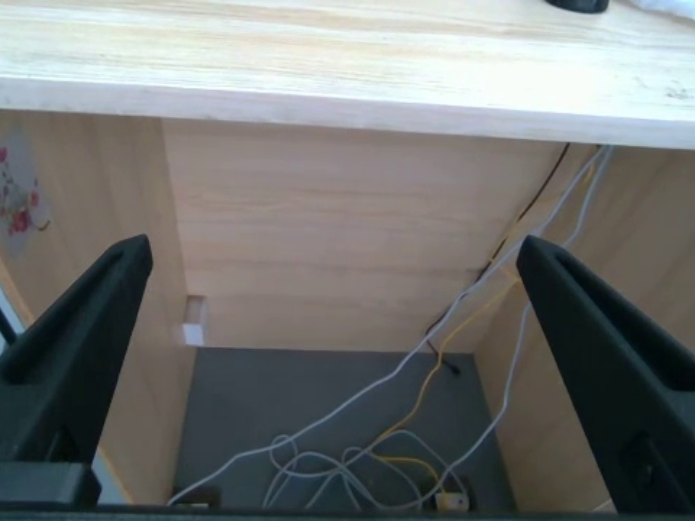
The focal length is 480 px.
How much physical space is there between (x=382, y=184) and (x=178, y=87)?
727mm

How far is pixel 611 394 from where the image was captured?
10.2 centimetres

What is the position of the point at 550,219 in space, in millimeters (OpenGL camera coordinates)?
(403, 82, -1016)

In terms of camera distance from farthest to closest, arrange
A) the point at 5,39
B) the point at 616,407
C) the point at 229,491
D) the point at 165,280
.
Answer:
1. the point at 229,491
2. the point at 165,280
3. the point at 5,39
4. the point at 616,407

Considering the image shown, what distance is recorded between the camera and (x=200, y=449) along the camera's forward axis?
1.084 m

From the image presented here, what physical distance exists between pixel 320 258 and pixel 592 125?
0.817m

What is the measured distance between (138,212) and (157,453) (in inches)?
18.20

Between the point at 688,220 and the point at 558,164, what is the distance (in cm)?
25.1

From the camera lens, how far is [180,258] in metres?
0.987

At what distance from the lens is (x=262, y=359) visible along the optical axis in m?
1.259

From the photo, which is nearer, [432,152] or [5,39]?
[5,39]

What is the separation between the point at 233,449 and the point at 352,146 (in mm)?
730

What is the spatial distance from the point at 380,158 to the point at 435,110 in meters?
0.658

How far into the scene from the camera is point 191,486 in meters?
0.989

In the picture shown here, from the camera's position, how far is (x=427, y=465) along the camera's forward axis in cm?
114.2

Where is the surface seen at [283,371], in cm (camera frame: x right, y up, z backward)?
(-17.0, -28.8, -124.5)

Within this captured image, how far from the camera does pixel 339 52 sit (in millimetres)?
276

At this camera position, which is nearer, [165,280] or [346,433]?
[165,280]

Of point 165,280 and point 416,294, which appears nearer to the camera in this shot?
point 165,280

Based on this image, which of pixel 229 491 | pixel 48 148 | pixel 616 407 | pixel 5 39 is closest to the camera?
pixel 616 407

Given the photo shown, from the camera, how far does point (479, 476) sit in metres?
1.149

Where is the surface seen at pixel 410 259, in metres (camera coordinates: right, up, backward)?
(0.134, 0.000, -1.077)

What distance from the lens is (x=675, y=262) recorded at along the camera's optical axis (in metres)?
0.750
